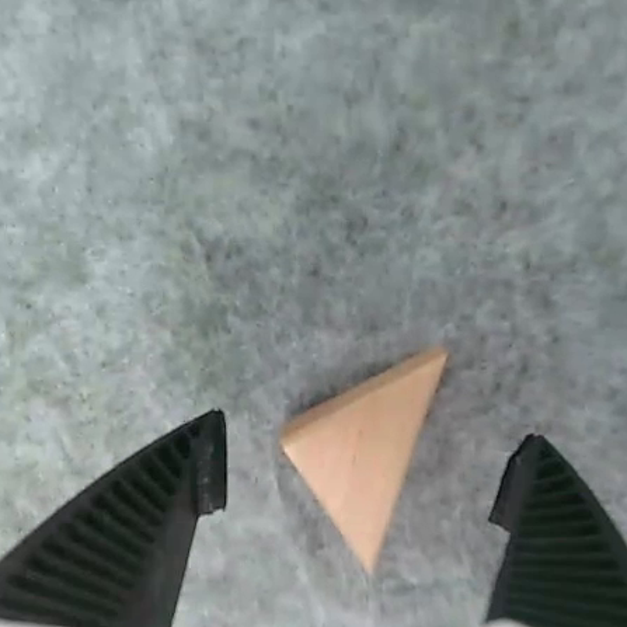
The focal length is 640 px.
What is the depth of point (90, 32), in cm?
11.0
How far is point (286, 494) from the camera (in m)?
0.133
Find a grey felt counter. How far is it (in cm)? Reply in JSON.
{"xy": [86, 164], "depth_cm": 11.7}
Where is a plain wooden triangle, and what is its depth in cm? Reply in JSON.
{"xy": [365, 450], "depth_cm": 12.4}
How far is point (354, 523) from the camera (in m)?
0.129
